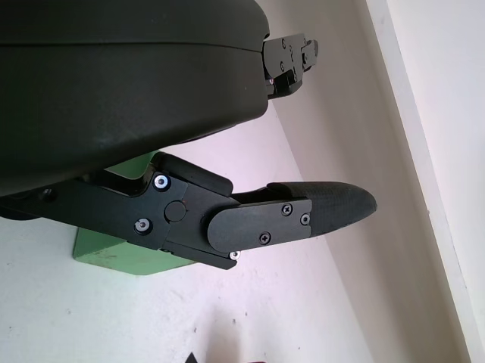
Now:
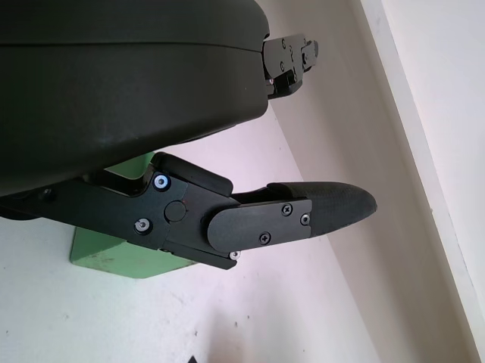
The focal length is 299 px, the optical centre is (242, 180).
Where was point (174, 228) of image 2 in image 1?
on the gripper
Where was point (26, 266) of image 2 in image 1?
[30, 262]
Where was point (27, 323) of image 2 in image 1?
[30, 318]
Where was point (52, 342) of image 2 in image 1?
[55, 338]
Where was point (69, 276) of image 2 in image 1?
[72, 272]
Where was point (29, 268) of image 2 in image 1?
[33, 264]
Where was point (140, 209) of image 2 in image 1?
on the gripper
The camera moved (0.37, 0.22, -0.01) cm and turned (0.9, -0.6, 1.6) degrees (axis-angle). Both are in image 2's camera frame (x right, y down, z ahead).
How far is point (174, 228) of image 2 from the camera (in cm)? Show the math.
Same point in image 1: it moves with the camera, so can't triangulate
Depth by eye: about 7.9 cm
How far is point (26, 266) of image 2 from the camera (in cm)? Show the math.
Same point in image 1: (30, 262)
Lens distortion: small
Corrected for the turn = (30, 262) rotated by (-0.9, 0.6, -1.6) degrees = (36, 272)
Disparity in x = 36 - 26 = 10 px
Pixels from centre = 36 - 242 = -206 px
Depth = (focal length * move right - pixels from centre * move ahead) / disparity = (299 * 0.37 - (-206) * (-0.01)) / 10 = (110.63 - 2.06) / 10 = 108.57 / 10 = 10.9 cm
